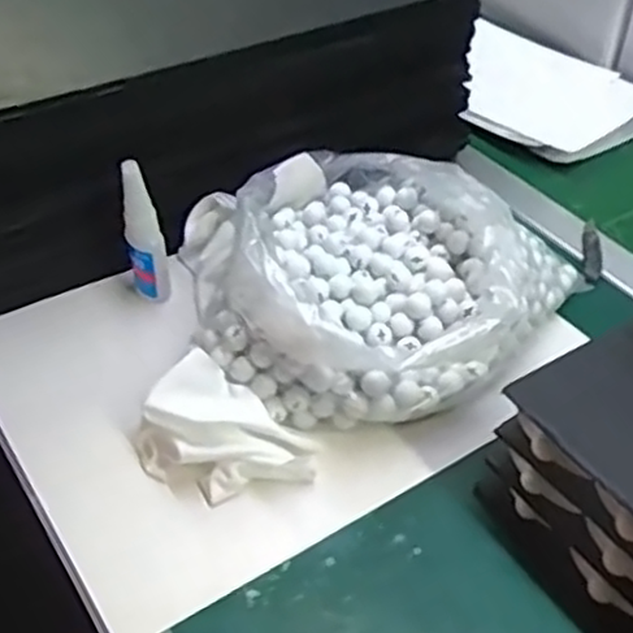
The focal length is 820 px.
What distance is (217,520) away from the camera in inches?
24.90

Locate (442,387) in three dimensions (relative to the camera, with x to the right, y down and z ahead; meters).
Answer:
(0.079, 0.045, 0.509)

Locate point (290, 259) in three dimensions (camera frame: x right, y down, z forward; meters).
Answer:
(-0.017, -0.038, 0.556)

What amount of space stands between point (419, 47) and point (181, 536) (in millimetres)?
433

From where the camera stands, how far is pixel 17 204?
1.895 feet

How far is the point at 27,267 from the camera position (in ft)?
1.922

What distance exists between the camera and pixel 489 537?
464 millimetres

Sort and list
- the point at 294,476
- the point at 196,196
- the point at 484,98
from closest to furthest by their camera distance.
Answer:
1. the point at 294,476
2. the point at 196,196
3. the point at 484,98

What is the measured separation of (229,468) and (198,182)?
0.861 feet

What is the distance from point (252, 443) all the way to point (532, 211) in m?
0.424

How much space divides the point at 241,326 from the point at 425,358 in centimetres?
12.3

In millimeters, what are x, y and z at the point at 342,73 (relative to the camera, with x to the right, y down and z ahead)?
(20, -188, 648)

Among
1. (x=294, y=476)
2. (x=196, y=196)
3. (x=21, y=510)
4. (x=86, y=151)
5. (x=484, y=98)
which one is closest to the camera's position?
(x=294, y=476)

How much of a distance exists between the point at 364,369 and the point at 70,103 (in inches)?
10.09

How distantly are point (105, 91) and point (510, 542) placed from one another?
14.89 inches

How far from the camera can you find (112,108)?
0.559 metres

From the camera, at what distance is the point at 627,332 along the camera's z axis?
464 mm

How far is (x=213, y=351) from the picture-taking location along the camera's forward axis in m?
0.516

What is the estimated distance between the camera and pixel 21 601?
3.498 ft

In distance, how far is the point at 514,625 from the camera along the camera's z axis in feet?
1.409

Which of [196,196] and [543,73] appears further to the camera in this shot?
[543,73]

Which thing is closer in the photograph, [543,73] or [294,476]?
[294,476]

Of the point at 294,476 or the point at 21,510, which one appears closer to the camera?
the point at 294,476
